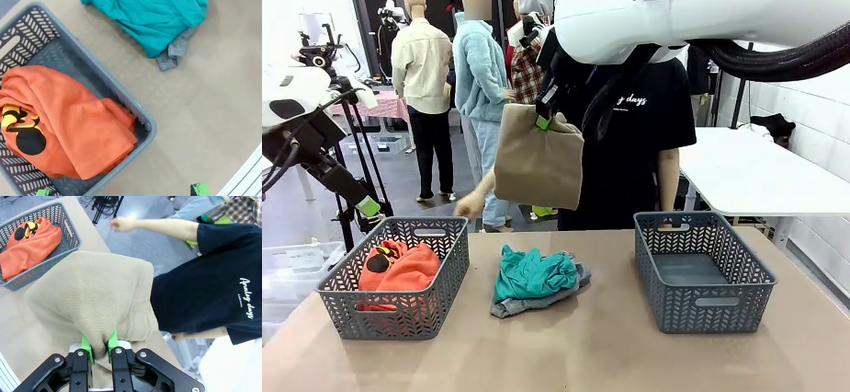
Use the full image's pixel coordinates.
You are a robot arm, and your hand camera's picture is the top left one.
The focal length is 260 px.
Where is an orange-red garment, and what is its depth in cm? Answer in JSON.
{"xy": [76, 129], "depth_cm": 39.9}
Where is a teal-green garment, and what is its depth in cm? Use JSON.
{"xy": [159, 3], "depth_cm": 44.9}
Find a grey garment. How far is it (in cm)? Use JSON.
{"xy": [176, 55], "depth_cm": 46.1}
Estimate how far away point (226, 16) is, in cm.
48.9
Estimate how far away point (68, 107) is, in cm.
40.9
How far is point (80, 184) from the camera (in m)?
0.47
